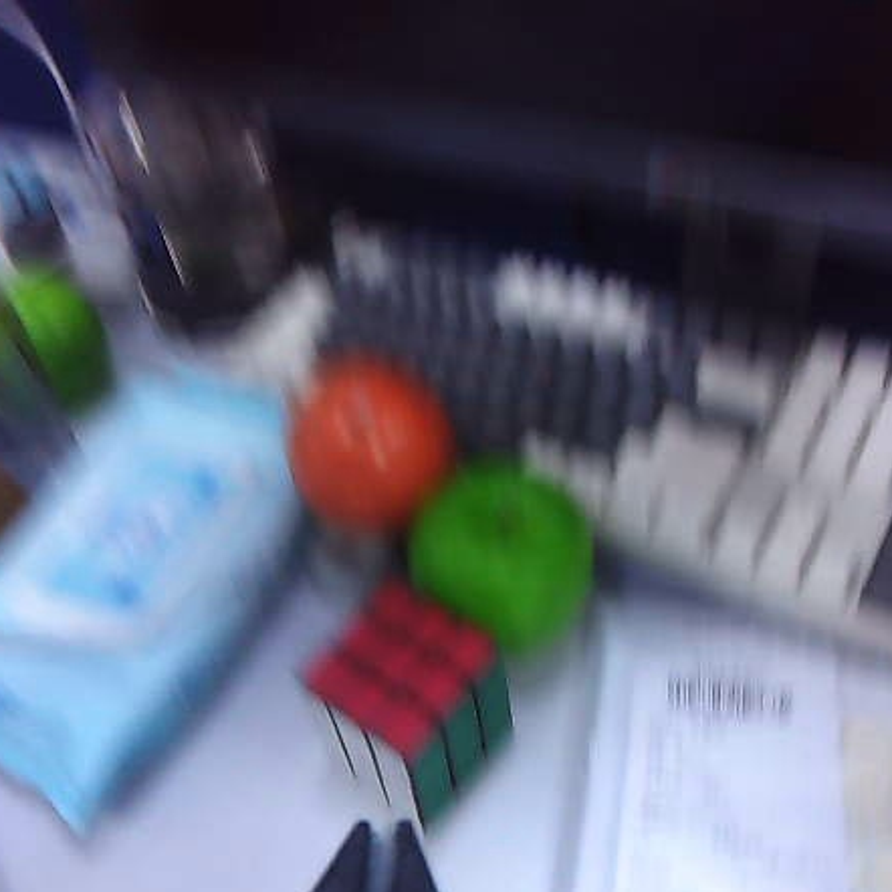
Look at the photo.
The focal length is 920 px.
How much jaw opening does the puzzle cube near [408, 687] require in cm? 7.6 cm
